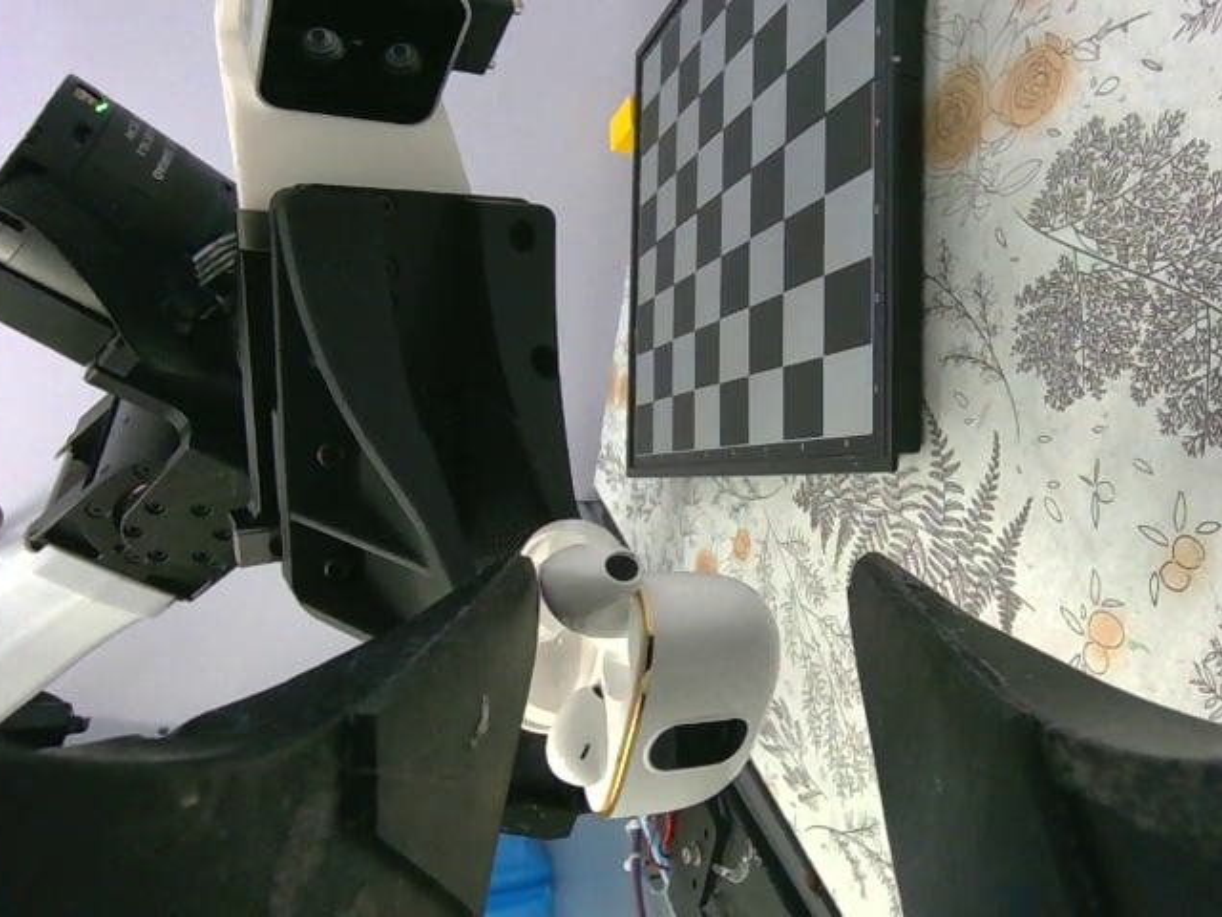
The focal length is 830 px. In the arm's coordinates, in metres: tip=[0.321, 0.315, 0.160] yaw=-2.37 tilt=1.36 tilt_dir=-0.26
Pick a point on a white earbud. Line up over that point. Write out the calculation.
White earbud: pixel (579, 736)
Where the gripper would land: (692, 569)
Offset right in the picture ≈ -0.016 m
Offset up in the picture ≈ -0.031 m
Picture right, in the arm's axes = (cos(yaw), sin(yaw)) = (cos(-2.37), sin(-2.37)) = (-0.717, -0.697)
Picture up, in the arm's axes = (-sin(yaw), cos(yaw)) = (0.697, -0.717)
Move = offset right * picture right + offset up * picture up = -0.016 * (-0.717, -0.697) + (-0.031) * (0.697, -0.717) = (-0.010, 0.033) m
New position = tip + move = (0.321, 0.315) + (-0.010, 0.033) = (0.311, 0.348) m
Distance to move = sqrt((-0.010)^2 + 0.033^2) = 0.034 m
Lined up before moving (within 0.02 m)? 0.034 >= 0.02, so no
